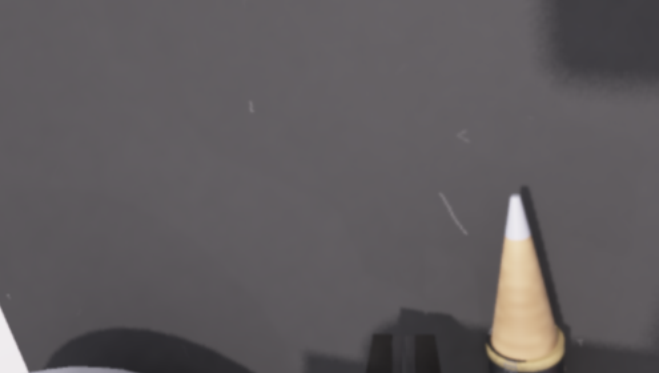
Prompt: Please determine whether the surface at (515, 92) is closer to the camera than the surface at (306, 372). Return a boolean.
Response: True

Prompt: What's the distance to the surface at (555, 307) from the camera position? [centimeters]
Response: The depth is 14.2 centimetres.

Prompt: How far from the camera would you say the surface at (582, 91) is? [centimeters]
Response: Maybe 12.1 centimetres.

